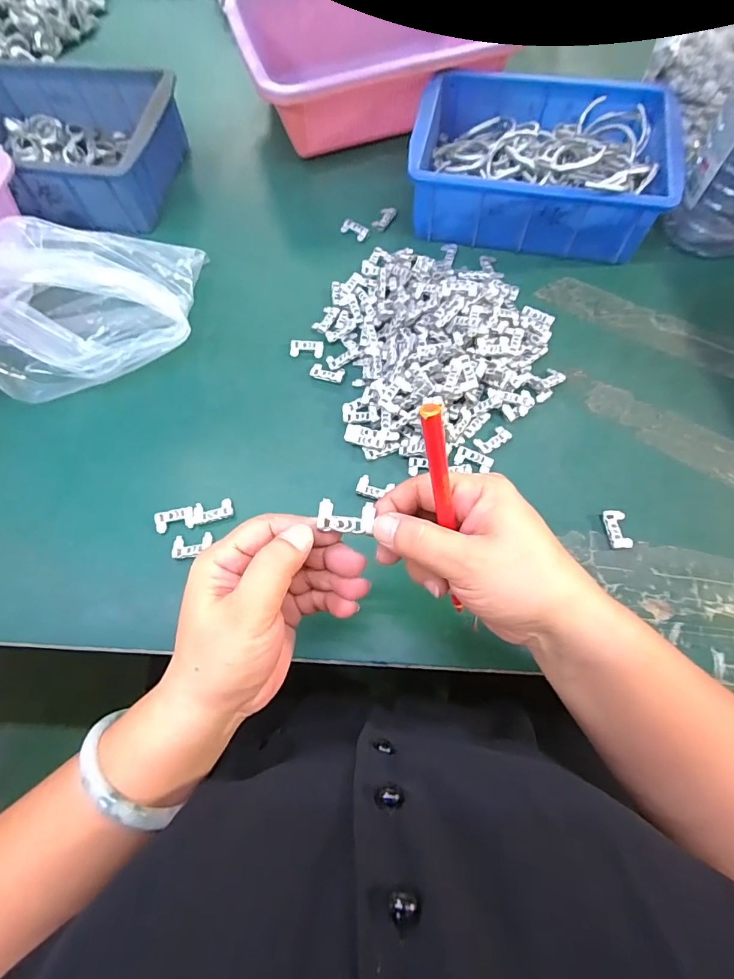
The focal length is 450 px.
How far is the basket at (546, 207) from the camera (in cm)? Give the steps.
Edge pixels: (407, 157), (684, 178)
Real size ≈ 28.5 cm
Size in the image = √((684 - 407)² + (178 - 157)²) = 278 px
Distance = focal length × real size / size in the image = 450 × 28.5 / 278 = 46.1 cm
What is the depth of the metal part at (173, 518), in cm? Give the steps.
Edge pixels: (153, 522), (192, 513)
Real size ≈ 3.1 cm
Size in the image = √((192 - 153)² + (522 - 513)²) = 40 px
Distance = focal length × real size / size in the image = 450 × 3.1 / 40 = 34.9 cm
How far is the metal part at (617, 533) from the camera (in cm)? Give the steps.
Edge pixels: (611, 510), (623, 549)
Real size ≈ 3.2 cm
Size in the image = √((623 - 611)² + (549 - 510)²) = 41 px
Distance = focal length × real size / size in the image = 450 × 3.2 / 41 = 35.1 cm
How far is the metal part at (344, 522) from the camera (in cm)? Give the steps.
Edge pixels: (317, 515), (375, 519)
Real size ≈ 3.1 cm
Size in the image = √((375 - 317)² + (519 - 515)²) = 58 px
Distance = focal length × real size / size in the image = 450 × 3.1 / 58 = 24.1 cm
